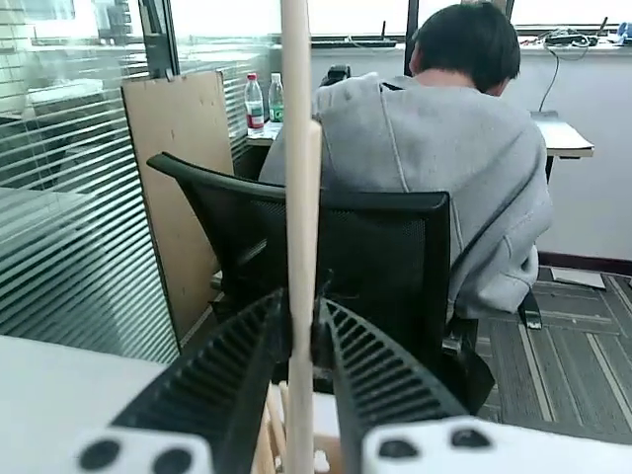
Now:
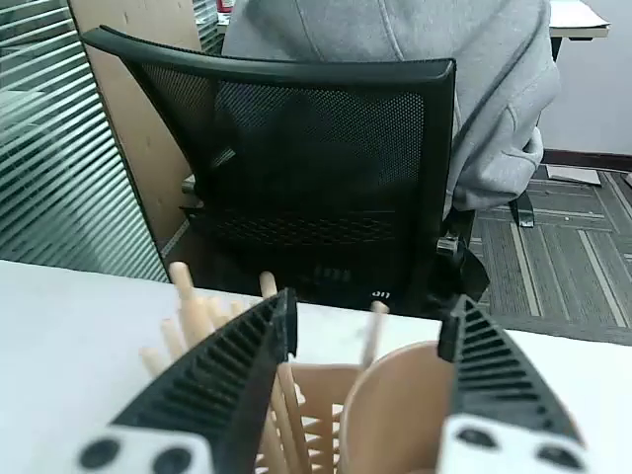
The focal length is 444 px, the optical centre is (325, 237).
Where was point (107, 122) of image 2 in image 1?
[146, 221]
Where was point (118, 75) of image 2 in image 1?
[163, 182]
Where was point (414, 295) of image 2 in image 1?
hidden
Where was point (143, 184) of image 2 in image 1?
[171, 276]
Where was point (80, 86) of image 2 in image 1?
[129, 190]
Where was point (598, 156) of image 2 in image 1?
[601, 260]
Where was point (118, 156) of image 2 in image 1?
[152, 250]
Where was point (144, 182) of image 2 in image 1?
[172, 274]
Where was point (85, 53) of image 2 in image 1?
[136, 163]
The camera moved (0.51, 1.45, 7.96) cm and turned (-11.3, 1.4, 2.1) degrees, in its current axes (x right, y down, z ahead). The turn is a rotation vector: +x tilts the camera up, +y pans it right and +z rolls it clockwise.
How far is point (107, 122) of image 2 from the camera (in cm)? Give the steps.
Same point in image 1: (146, 221)
Lens distortion: small
Corrected for the turn = (146, 221) rotated by (11.3, -1.4, -2.1) degrees = (126, 138)
Disparity in x = 126 − 107 = 19 px
Pixels from centre = 126 − 325 = -199 px
Depth = (focal length × move right − pixels from centre × move ahead) / disparity = (444 × 0.51 − (-199) × 7.96) / 19 = (226.44 − (-1584.04)) / 19 = 1810.48 / 19 = 95.3 cm
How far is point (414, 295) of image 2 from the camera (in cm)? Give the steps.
Same point in image 1: hidden, so can't triangulate
Depth ≈ 77.4 cm
